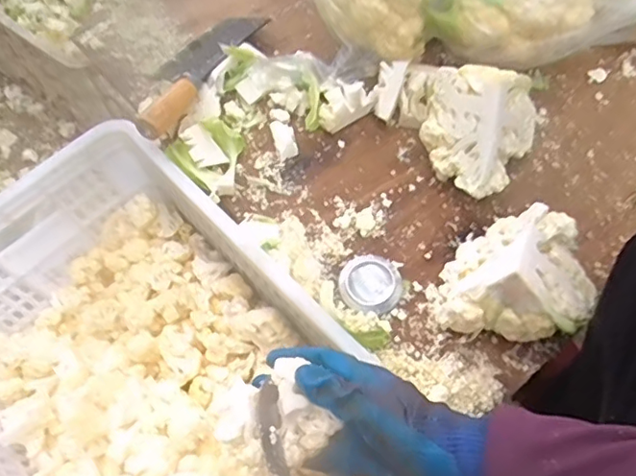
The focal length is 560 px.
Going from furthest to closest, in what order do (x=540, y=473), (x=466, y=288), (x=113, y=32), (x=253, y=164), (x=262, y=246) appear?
1. (x=113, y=32)
2. (x=253, y=164)
3. (x=262, y=246)
4. (x=466, y=288)
5. (x=540, y=473)

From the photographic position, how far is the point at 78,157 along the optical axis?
66.5cm

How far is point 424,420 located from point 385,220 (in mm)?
277

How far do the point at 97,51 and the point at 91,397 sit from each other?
46.1 centimetres

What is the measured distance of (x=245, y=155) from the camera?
0.662 meters

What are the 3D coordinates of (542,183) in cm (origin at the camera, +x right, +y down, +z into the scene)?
(25.0, -6.1, 62.8)

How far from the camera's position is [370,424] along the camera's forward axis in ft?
1.248

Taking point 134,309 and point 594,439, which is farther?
point 134,309

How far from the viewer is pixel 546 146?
25.73 inches

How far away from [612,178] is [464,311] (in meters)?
0.265

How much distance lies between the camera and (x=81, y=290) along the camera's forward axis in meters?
0.752

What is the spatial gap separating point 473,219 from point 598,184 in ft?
0.482

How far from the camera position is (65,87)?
0.965 meters

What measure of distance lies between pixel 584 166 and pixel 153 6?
0.622 meters

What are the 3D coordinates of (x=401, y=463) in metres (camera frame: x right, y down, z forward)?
(0.056, 0.153, 0.382)

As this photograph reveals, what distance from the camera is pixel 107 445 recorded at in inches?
24.18

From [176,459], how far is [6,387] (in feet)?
0.872

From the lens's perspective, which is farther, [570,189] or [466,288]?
[570,189]

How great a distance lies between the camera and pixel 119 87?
74.3 cm

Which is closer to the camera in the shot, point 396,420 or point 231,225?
point 396,420

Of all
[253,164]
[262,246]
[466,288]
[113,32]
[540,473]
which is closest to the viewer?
[540,473]

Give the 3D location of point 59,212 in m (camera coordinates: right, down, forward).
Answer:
(-0.321, -0.032, 0.698)

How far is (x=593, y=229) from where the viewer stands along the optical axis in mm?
595
